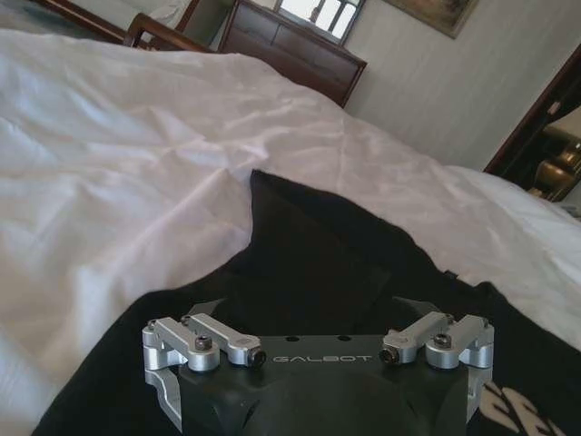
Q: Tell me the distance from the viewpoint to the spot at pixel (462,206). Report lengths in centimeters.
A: 88.1 centimeters
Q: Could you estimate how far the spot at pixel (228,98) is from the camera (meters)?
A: 0.717 meters
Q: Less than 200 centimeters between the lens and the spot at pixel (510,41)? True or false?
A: false
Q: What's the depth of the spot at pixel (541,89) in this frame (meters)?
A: 3.174 meters
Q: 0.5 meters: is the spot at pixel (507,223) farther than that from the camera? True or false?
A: true
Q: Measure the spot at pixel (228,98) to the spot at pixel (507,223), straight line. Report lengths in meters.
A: 0.770 meters
